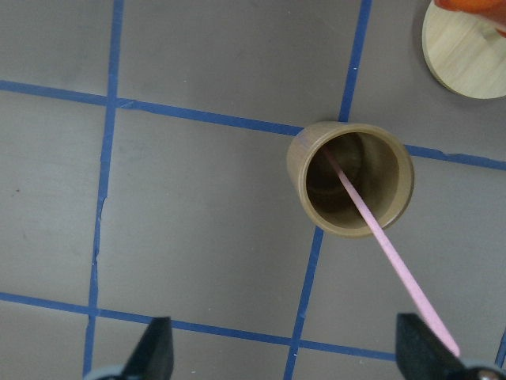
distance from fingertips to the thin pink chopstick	12.7 cm.
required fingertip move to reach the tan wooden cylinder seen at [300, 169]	2.0 cm right, 6.0 cm up, 10.9 cm forward.
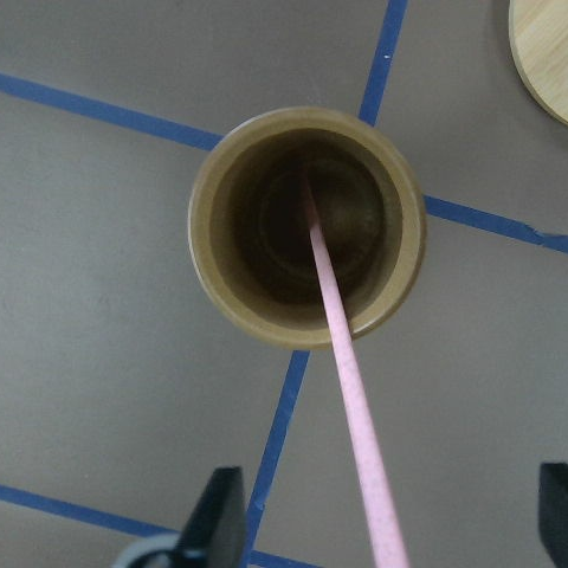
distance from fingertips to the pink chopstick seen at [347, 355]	4.0 cm.
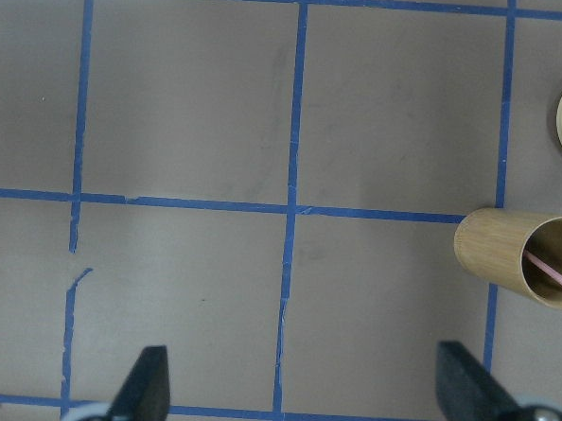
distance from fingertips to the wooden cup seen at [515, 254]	29.9 cm.
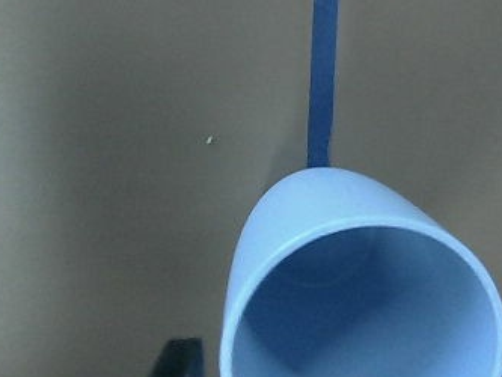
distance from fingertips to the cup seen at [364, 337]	10.7 cm.
